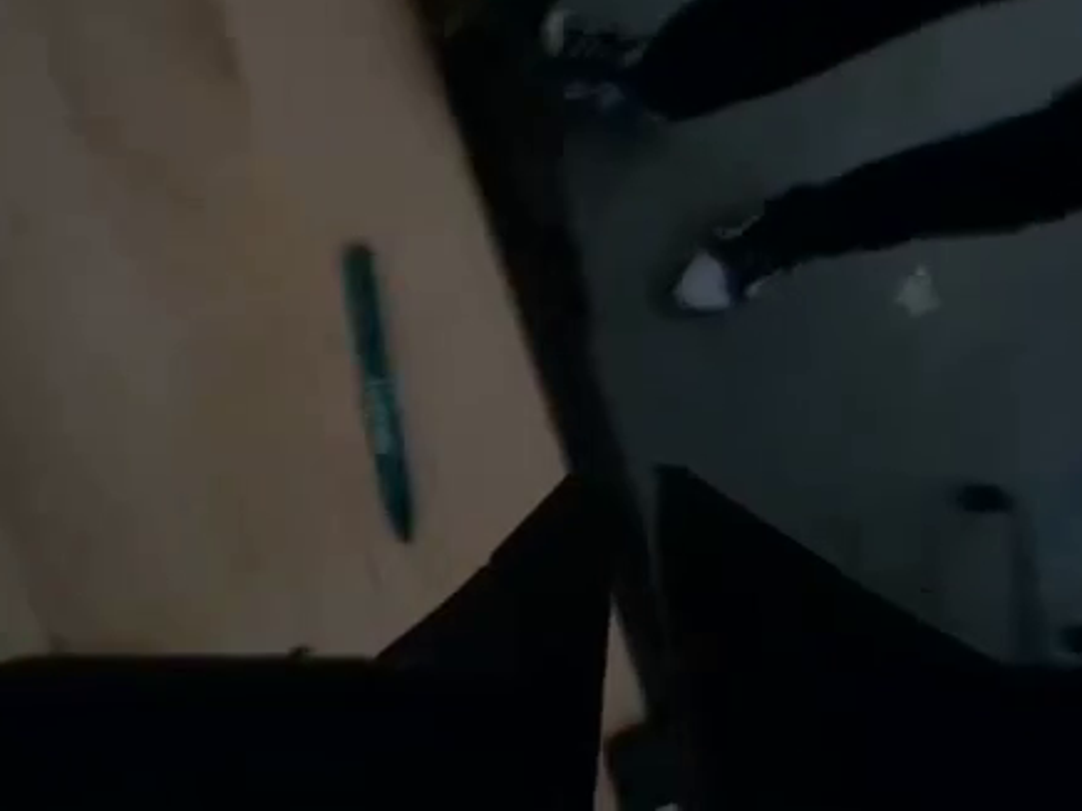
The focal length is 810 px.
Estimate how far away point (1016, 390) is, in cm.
110.2
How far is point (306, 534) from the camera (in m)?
0.239
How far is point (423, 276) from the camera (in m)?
0.259
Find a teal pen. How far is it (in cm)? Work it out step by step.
Pixel: (375, 390)
Edges: (354, 244), (403, 540)
Size in the image = √((403 - 354)² + (540 - 244)²) = 300 px
Physical size ≈ 9.4 cm
Depth = focal length × physical size / size in the image = 810 × 9.4 / 300 = 25.4 cm
